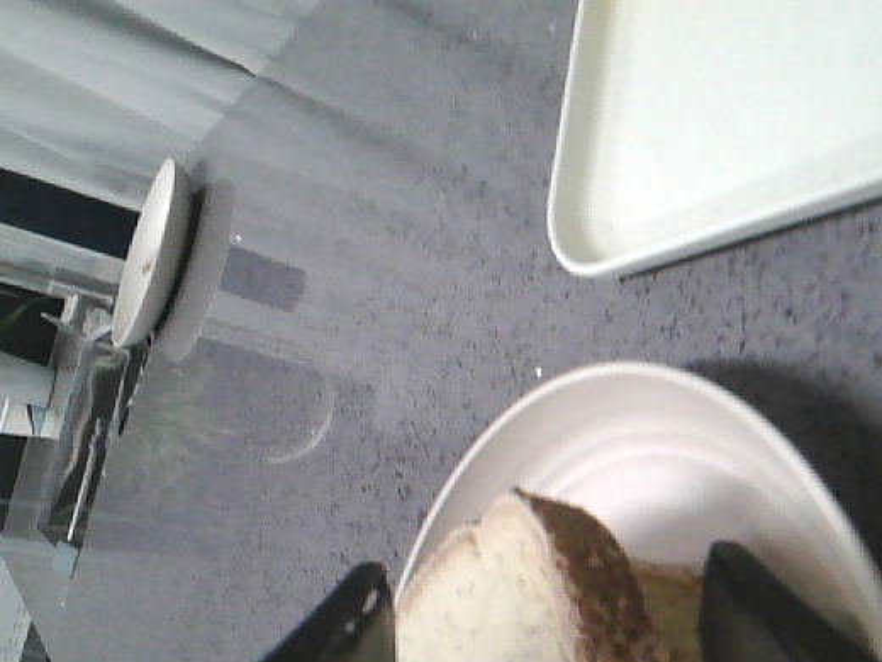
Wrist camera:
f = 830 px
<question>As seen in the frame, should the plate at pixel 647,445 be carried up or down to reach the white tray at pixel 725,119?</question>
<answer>up</answer>
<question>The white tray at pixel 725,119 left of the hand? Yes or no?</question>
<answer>no</answer>
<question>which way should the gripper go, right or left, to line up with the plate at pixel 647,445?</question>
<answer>right</answer>
